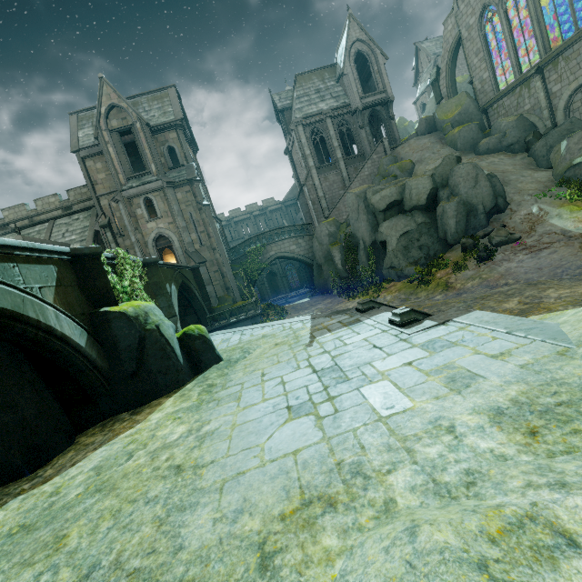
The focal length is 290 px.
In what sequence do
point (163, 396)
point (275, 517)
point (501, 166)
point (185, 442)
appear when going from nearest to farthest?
point (275, 517), point (185, 442), point (163, 396), point (501, 166)

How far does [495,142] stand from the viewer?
75.2 ft

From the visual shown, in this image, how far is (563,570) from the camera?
5.74 ft

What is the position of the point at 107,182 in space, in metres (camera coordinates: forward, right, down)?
(25.98, -16.36, -9.70)

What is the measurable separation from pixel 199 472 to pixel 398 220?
2014 cm

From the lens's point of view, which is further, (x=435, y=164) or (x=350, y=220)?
(x=350, y=220)

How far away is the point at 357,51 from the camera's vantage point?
31.6 m

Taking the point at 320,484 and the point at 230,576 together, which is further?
the point at 320,484

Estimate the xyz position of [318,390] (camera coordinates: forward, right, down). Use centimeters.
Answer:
(571, 54, 196)

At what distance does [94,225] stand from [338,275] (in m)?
22.2

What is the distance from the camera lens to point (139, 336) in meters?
8.66

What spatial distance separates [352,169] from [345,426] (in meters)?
33.1

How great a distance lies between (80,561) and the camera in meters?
3.38

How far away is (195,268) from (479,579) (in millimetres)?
23470

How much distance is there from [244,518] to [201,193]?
25.8m

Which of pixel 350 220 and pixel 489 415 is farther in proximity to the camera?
pixel 350 220

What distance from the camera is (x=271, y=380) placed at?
7074 mm

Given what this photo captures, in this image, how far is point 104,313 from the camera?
337 inches

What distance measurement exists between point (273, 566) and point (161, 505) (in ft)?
6.85

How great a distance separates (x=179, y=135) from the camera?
26.2m

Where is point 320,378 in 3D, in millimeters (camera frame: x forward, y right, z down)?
(6223, 632, 1877)

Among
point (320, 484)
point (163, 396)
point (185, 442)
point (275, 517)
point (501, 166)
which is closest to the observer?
point (275, 517)

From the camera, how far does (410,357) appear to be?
228 inches
